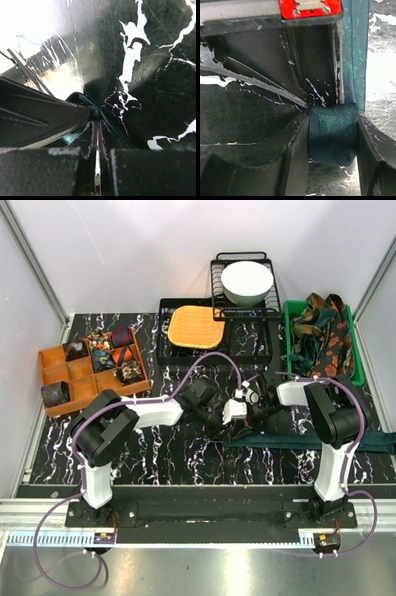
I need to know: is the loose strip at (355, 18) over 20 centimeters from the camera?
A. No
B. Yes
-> A. No
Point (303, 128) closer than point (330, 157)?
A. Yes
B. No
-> A. Yes
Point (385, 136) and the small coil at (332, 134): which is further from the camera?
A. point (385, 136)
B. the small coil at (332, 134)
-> B. the small coil at (332, 134)
